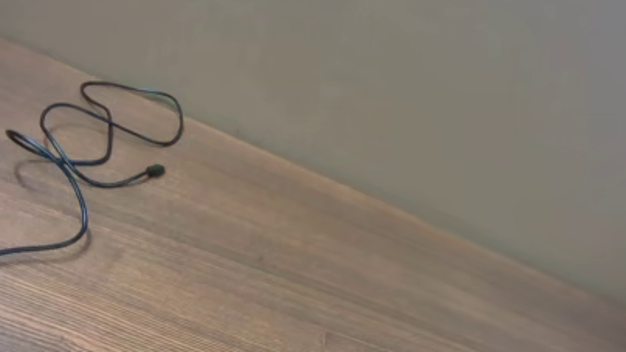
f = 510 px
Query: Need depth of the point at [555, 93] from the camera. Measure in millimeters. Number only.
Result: 606
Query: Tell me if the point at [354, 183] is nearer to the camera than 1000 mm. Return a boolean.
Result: true
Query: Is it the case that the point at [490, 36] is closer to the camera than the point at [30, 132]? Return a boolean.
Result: false
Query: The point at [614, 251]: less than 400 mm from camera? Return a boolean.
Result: false
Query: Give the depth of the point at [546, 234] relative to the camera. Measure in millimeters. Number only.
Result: 684
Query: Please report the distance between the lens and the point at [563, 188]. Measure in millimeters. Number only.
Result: 656
